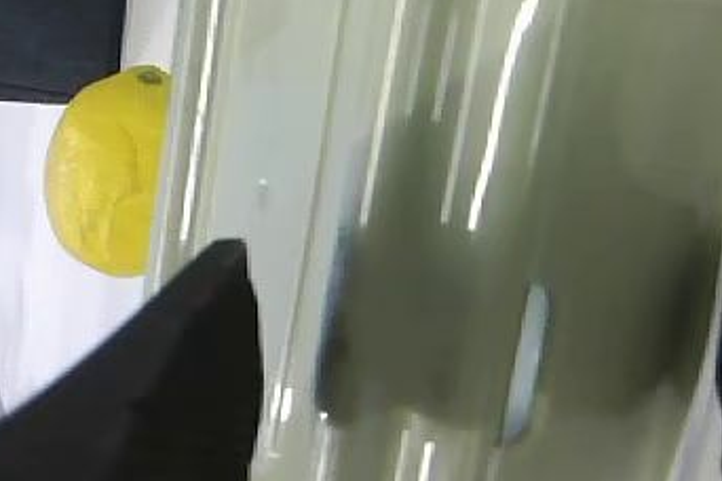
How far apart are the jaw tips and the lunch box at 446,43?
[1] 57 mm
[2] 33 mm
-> 2
